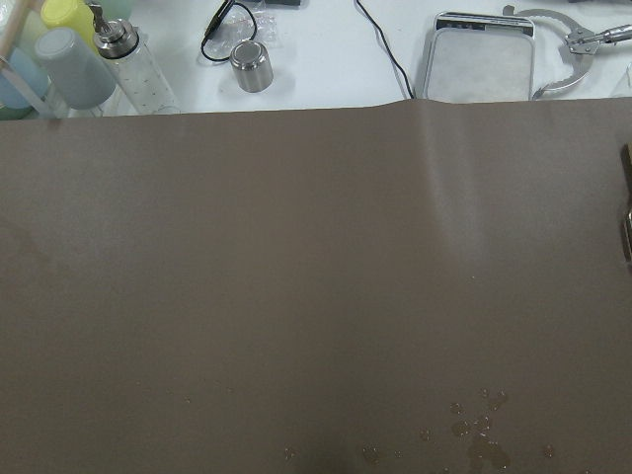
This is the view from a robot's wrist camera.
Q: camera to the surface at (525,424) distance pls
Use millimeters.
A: ~396 millimeters
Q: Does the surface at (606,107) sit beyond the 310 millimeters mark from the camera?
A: yes
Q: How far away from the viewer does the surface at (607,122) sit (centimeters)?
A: ~50.3 centimeters
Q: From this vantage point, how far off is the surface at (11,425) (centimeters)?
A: ~44.1 centimeters
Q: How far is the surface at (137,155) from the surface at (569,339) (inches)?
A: ~19.8 inches
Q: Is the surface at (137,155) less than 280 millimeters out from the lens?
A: no
